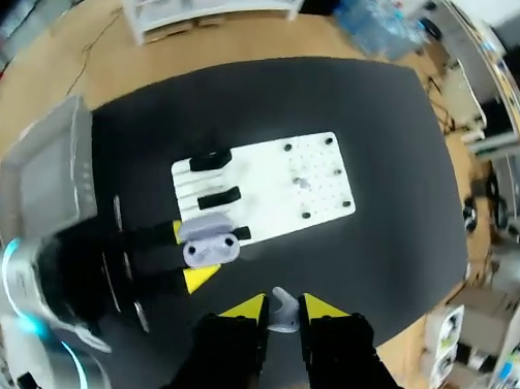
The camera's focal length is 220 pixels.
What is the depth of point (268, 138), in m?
0.36
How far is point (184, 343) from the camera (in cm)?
31.2
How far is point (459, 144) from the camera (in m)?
1.57
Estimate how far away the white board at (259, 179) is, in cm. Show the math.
Physical span ≈ 15.7 cm
Endpoints: (252, 145), (273, 236)
Span in the image = √((273 - 252)² + (236 - 145)²) = 93 px
Distance = focal length × physical span / span in the image = 220 × 15.7 / 93 = 37.1 cm
